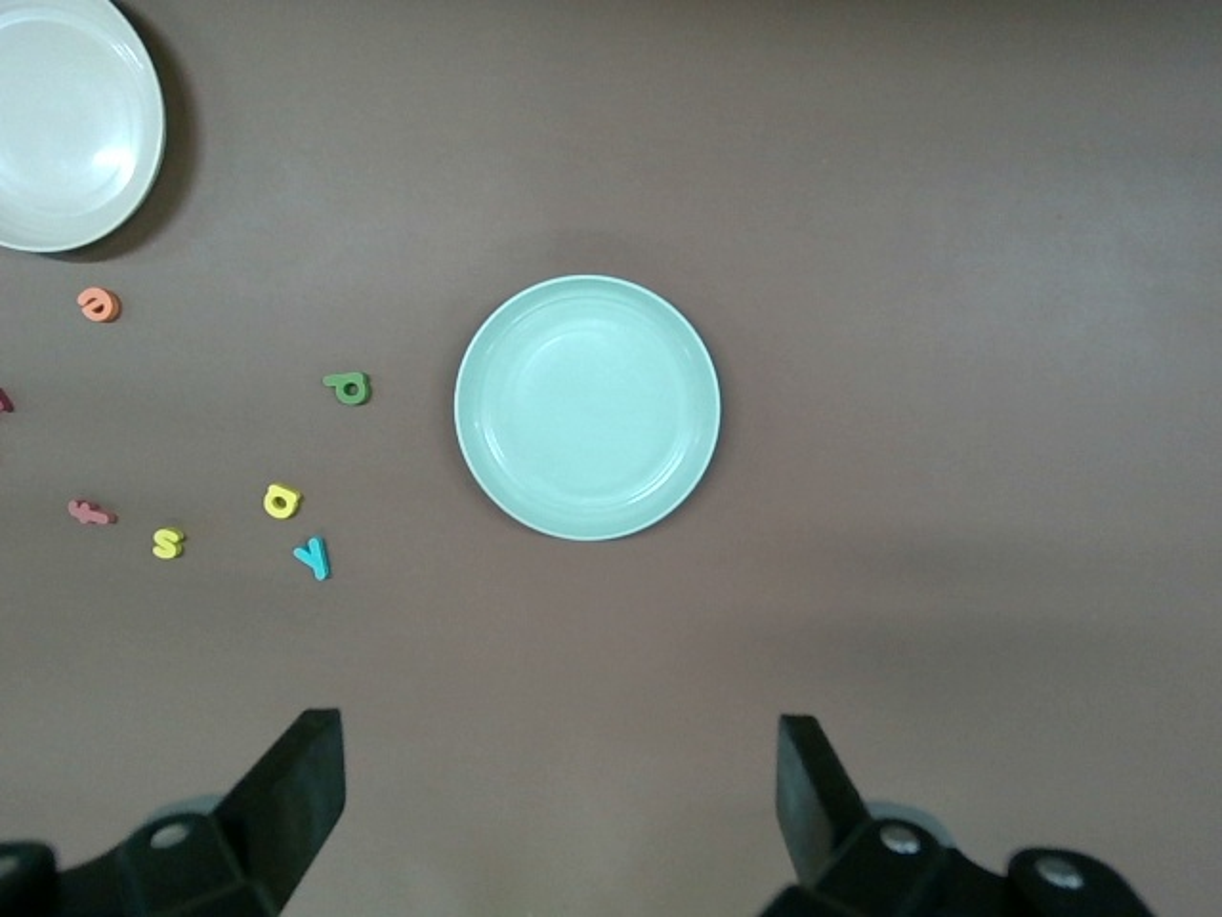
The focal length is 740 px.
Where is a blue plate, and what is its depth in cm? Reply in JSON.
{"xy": [587, 400], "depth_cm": 57.4}
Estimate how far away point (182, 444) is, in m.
0.59
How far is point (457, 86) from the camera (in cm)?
54.5
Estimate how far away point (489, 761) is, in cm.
62.7
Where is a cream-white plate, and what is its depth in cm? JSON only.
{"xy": [83, 109], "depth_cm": 55.1}
